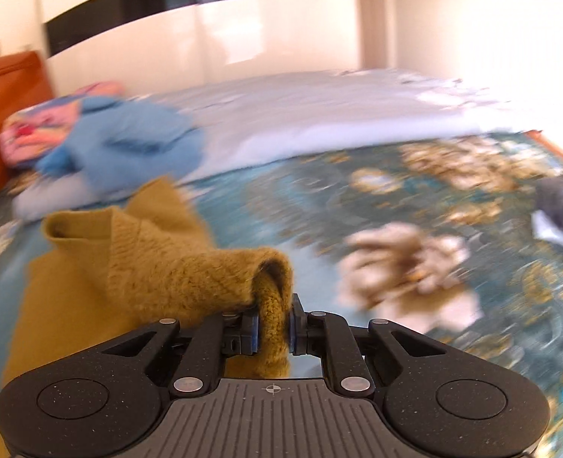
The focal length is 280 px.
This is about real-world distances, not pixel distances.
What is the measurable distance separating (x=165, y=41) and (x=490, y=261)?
1.884 metres

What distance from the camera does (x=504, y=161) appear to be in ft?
1.536

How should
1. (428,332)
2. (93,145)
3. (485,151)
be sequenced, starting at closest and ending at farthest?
(428,332) < (93,145) < (485,151)

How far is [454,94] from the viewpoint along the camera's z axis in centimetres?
72.1

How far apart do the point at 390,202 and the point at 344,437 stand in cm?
37.2

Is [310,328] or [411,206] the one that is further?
[411,206]

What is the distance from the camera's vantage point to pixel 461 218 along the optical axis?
330mm

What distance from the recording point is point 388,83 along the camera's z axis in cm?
97.8

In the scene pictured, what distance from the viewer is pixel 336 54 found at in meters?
1.637

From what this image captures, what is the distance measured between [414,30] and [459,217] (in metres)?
3.150

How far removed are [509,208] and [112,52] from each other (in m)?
2.030

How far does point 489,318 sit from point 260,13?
188.3 cm

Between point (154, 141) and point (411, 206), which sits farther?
point (154, 141)

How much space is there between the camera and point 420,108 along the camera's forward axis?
0.594 meters

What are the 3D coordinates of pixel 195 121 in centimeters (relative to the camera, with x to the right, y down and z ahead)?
(-22.2, -28.0, 67.1)

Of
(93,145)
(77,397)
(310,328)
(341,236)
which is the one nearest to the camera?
(77,397)

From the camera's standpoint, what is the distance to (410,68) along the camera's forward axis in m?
2.638

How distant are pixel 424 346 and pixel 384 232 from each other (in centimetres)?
26.7

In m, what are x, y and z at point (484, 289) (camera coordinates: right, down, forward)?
(0.213, 0.061, 0.234)

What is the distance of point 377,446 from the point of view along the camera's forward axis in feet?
0.123

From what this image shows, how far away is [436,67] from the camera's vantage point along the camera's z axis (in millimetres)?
2204

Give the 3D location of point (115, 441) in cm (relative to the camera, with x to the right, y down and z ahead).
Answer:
(-3.0, 3.8, 3.4)

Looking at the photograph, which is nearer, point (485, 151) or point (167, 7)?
point (485, 151)
